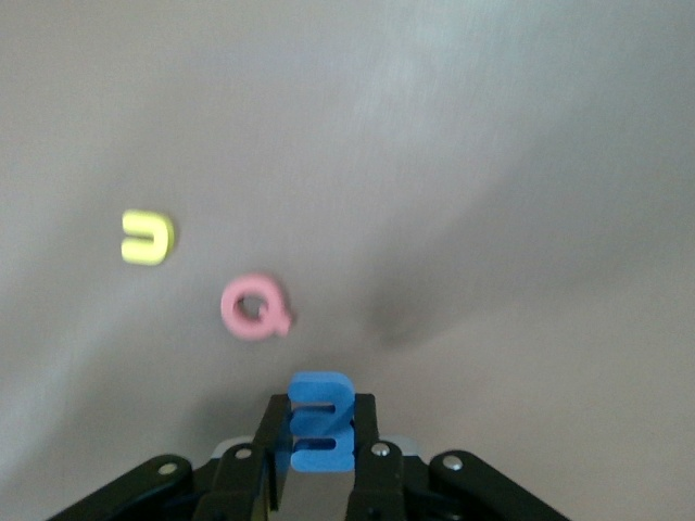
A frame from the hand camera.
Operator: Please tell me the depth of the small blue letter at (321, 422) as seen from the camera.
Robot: 0.149 m
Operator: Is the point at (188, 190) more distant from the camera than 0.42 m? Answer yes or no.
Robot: No
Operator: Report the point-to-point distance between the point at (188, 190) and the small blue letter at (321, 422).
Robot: 0.139 m
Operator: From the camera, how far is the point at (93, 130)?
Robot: 0.215 m
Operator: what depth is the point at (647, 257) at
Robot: 0.219 m
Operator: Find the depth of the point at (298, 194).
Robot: 0.218 m
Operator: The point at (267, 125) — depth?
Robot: 0.213 m
